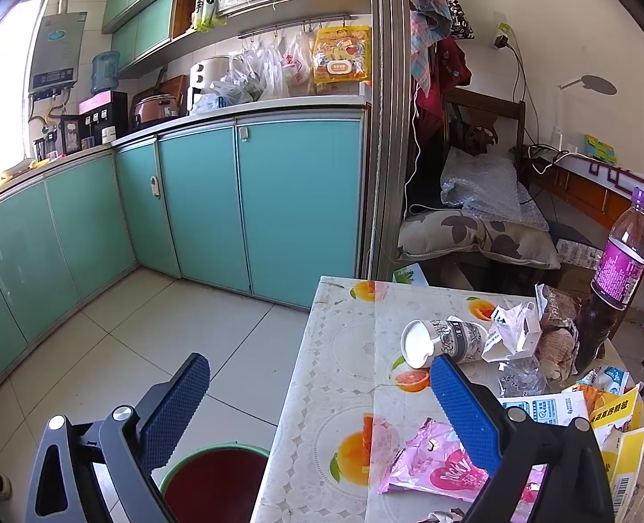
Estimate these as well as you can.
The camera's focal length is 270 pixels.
depth of the point at (404, 310): 351 mm
depth of the point at (94, 186): 975 mm
depth of the point at (100, 241): 1080 mm
